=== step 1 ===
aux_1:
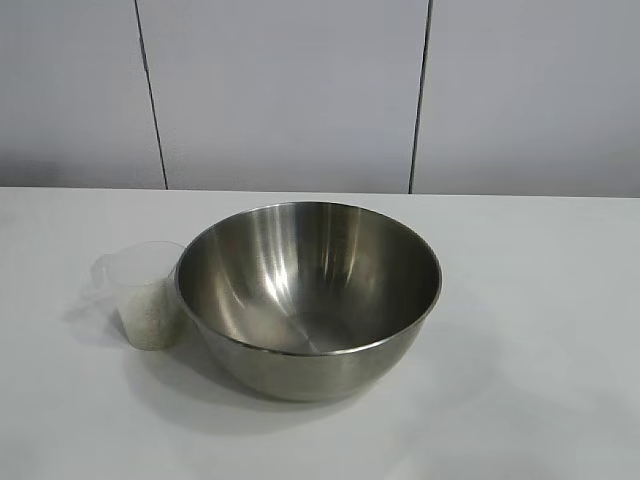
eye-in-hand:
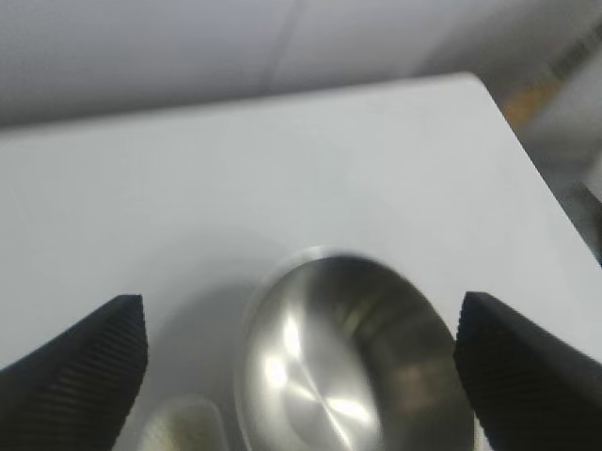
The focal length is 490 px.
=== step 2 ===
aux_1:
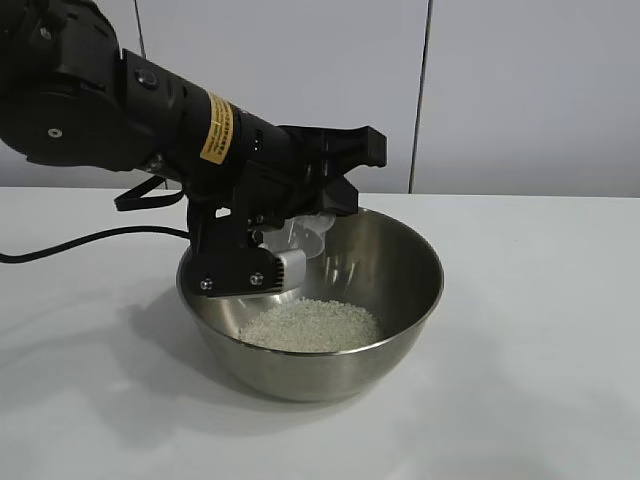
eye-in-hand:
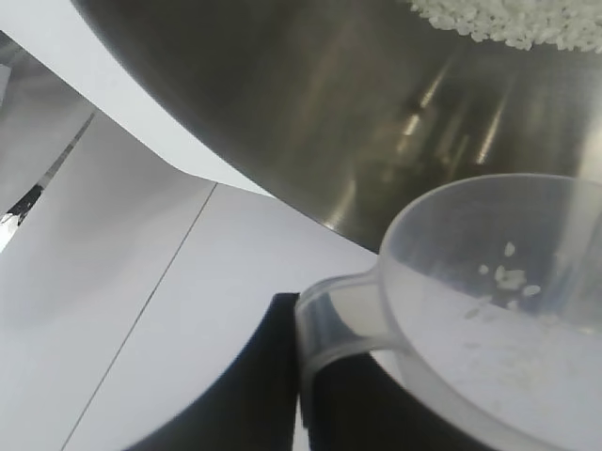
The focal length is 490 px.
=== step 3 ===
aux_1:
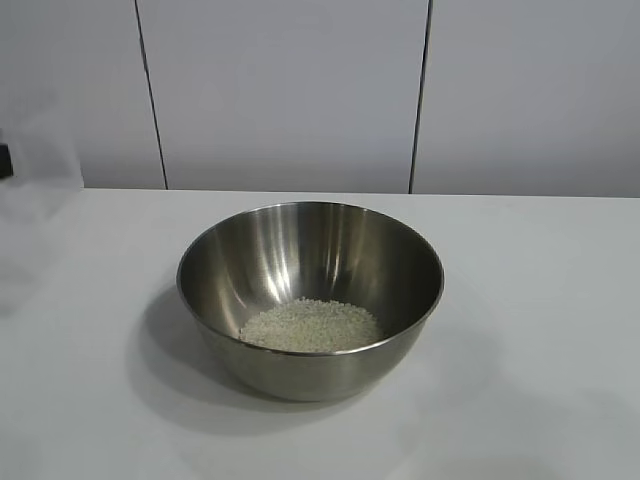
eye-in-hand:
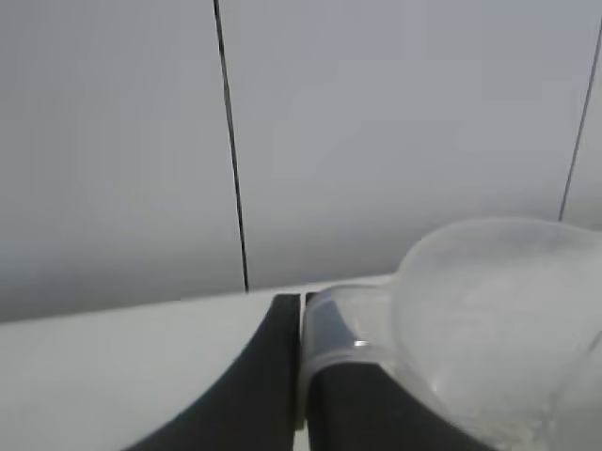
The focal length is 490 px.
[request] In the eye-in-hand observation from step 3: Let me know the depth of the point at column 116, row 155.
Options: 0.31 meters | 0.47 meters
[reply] 0.47 meters
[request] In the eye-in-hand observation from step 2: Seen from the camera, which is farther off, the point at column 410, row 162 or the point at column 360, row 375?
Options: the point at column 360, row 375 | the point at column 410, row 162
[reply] the point at column 410, row 162
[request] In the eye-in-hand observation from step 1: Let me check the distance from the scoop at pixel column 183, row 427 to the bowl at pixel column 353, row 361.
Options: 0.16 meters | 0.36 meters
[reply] 0.16 meters
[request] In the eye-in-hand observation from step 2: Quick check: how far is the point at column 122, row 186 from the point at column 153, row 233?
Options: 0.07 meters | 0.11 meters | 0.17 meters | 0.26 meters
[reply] 0.11 meters
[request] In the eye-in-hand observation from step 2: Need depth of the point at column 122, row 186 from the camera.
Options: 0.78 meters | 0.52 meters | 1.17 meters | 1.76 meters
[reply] 0.78 meters
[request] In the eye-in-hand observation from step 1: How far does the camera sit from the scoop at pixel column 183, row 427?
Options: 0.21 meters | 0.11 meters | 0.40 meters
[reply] 0.40 meters
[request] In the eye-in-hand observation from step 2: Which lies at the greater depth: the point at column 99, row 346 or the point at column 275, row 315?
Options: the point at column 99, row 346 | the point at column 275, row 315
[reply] the point at column 99, row 346
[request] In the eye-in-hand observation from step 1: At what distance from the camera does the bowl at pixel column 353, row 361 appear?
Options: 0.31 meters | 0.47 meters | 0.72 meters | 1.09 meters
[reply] 0.47 meters
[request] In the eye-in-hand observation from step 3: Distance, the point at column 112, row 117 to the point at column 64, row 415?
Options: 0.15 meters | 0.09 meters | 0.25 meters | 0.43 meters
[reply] 0.25 meters
